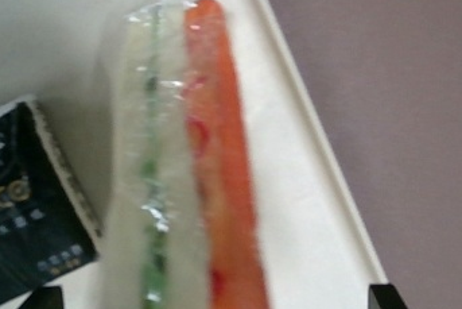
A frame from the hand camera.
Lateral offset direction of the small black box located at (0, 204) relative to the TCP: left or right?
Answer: Confirmed: left.
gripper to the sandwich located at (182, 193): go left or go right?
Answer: Should be left.
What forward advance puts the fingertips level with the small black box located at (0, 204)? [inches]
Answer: Roughly 1.8 in ahead of the tips.
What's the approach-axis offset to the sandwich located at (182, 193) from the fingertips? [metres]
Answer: Roughly 0.040 m ahead of the tips.
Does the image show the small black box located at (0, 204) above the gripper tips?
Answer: Yes.
